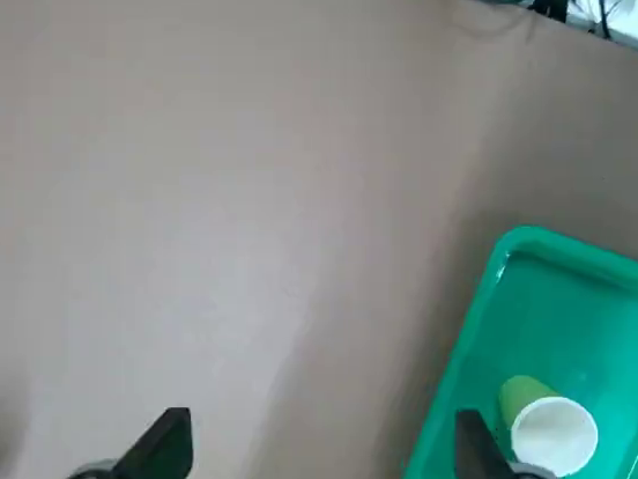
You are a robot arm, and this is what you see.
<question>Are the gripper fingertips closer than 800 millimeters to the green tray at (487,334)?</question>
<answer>yep</answer>
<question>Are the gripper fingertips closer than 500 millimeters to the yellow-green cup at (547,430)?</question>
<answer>yep</answer>
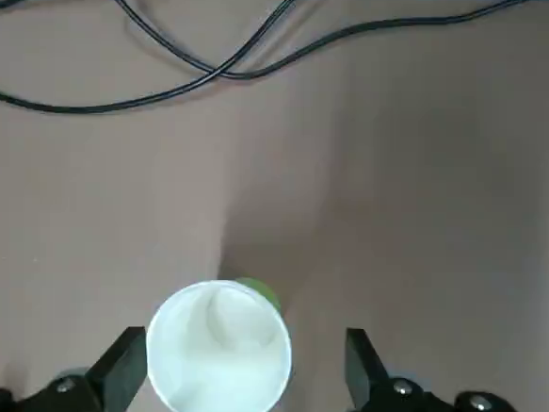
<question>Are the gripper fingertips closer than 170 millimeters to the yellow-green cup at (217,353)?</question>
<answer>yep</answer>
